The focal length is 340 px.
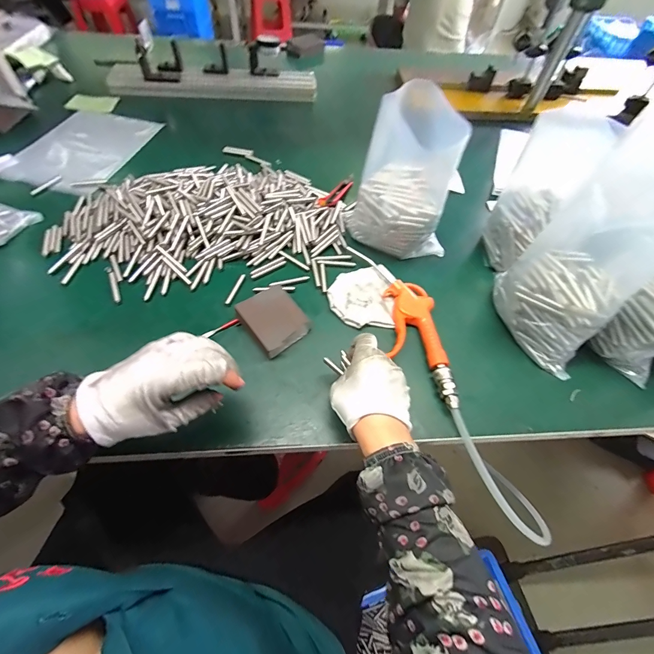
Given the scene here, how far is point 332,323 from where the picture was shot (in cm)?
46.7

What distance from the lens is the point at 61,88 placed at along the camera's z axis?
2.725ft

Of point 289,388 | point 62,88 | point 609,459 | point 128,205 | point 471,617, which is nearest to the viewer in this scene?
point 471,617

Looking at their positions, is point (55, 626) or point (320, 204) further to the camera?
point (320, 204)

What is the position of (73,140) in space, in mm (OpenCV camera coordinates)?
(-524, -386, 694)

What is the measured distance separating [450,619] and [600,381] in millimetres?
390

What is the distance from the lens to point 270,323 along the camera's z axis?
42.5cm

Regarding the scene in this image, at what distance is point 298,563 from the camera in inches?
18.55

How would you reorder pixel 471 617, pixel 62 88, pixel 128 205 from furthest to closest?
pixel 62 88
pixel 128 205
pixel 471 617

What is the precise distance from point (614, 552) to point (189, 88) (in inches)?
59.67

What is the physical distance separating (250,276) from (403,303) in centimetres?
23.0

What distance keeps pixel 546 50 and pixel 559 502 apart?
130.7 cm

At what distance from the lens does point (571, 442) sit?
1138 millimetres

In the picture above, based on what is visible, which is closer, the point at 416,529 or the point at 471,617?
the point at 471,617

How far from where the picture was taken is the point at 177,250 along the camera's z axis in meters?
0.52

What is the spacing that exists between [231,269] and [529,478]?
1244 mm

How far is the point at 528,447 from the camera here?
120.5 cm

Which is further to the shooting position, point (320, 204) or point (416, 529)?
point (320, 204)

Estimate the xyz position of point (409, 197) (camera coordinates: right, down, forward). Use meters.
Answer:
(0.118, -0.184, 0.477)

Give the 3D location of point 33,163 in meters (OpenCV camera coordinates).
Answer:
(-0.563, -0.314, 0.642)

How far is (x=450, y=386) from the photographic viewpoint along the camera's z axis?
0.40 meters

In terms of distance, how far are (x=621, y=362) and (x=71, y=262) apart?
77.6 centimetres

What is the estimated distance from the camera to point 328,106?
3.780ft
